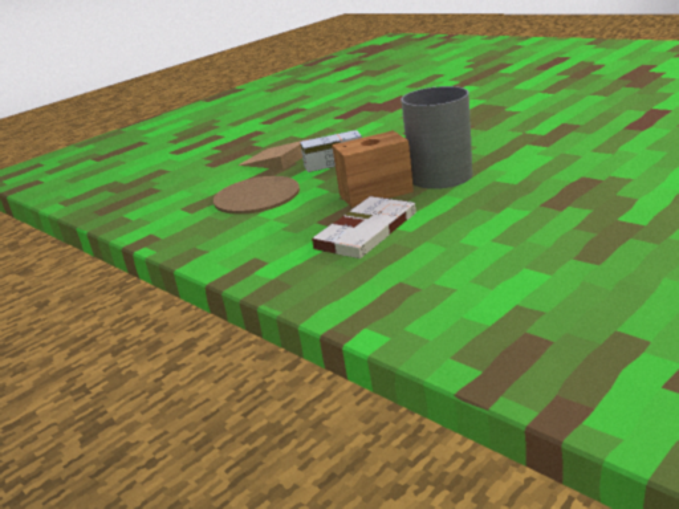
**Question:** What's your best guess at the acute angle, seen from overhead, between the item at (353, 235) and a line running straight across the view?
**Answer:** 55°

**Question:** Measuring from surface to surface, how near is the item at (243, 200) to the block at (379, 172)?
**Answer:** 1.8 in

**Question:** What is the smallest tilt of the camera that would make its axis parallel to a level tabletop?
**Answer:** 27°

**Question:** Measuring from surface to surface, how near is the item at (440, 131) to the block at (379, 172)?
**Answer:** 0.3 in

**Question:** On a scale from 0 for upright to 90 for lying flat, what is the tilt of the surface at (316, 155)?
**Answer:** 0°

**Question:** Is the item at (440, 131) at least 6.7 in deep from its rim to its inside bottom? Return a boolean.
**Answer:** false

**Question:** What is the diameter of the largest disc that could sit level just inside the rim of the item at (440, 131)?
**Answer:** 2.4 in

